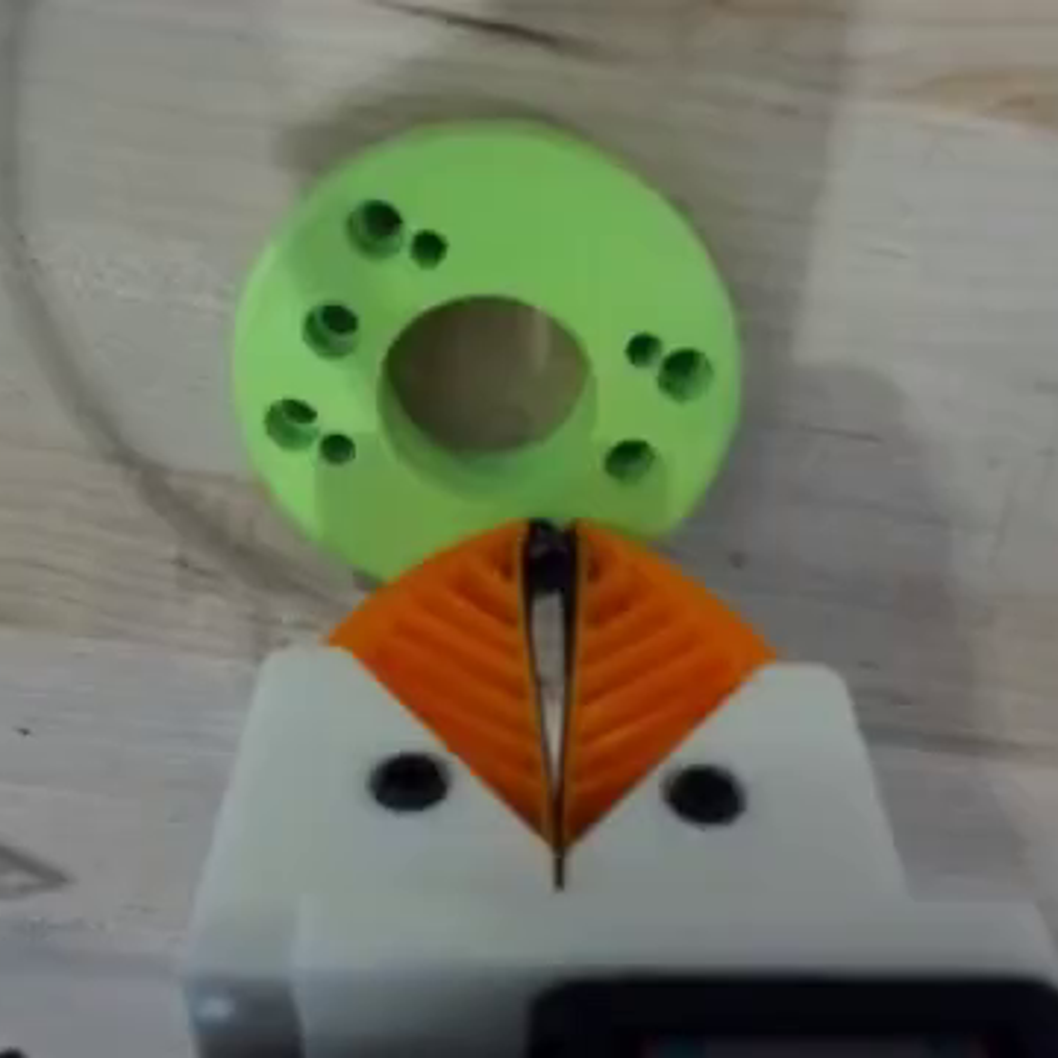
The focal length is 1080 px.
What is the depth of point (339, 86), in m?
0.182
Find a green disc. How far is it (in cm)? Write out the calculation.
Position in the image: (474, 210)
Edge pixels: (235, 379), (726, 303)
Size in pixels = √((726 - 235)² + (379 - 303)²) = 497 px
Real size ≈ 8.5 cm
Distance = focal length · real size / size in pixels = 1080 · 8.5 / 497 = 18.5 cm
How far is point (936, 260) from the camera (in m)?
0.198
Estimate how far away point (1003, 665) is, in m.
0.242
